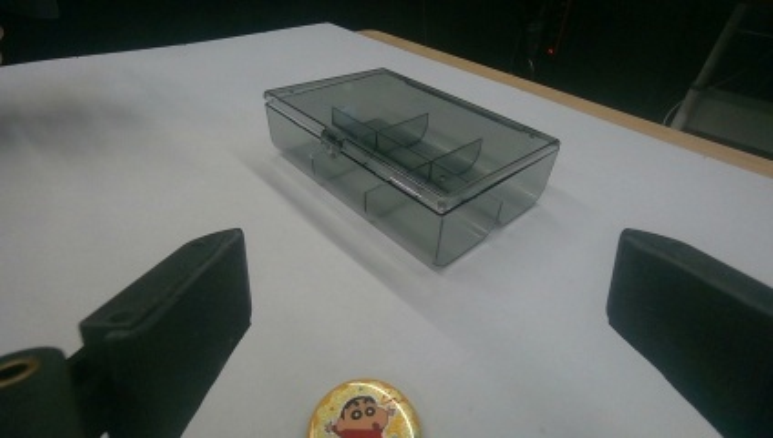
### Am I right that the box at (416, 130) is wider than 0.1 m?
yes

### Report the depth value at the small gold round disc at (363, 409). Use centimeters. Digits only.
15.8

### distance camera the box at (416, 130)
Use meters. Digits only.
0.350

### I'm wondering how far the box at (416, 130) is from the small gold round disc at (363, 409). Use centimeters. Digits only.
24.9

